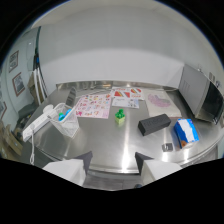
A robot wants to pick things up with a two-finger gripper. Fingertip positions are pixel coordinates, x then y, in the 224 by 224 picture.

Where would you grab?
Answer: [[161, 147], [173, 147]]

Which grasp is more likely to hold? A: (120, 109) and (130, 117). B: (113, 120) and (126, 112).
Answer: B

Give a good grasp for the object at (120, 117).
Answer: [[112, 115], [127, 116]]

